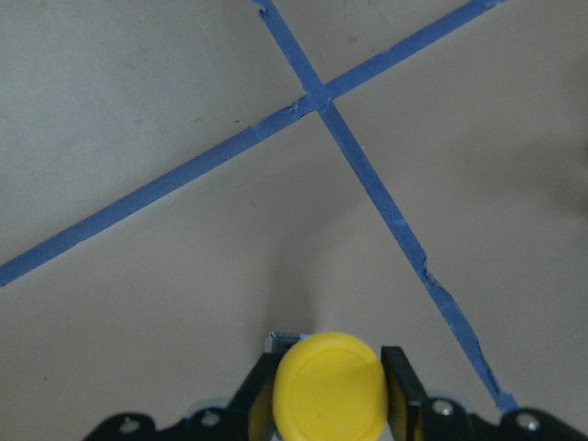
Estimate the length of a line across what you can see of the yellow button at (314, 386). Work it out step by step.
Real span ≈ 3.7 cm
Edge pixels: (275, 386), (385, 386)
Span in the image = 385 − 275 = 110 px
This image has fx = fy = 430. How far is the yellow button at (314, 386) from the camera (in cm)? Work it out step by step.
Depth = focal length × real span ÷ span in the image = 430 × 3.7 ÷ 110 = 14.5 cm
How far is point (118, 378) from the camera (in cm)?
21.8
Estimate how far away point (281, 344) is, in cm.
20.8
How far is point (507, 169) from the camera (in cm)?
23.4
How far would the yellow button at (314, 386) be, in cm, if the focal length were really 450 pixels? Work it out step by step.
Depth = focal length × real span ÷ span in the image = 450 × 3.7 ÷ 110 = 15.1 cm
